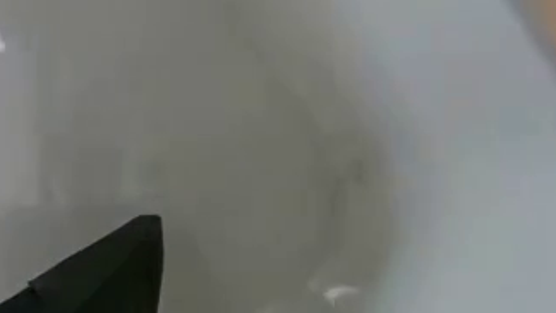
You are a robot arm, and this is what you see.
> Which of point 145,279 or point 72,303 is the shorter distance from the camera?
Point 72,303.
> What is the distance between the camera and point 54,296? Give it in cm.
7.0 cm.
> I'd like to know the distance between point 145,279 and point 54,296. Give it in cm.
2.2 cm.
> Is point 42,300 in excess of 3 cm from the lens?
Yes.
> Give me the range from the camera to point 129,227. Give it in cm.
9.8 cm.
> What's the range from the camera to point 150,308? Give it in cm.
9.4 cm.
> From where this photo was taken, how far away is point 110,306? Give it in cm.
7.5 cm.
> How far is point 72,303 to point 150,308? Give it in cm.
2.8 cm.
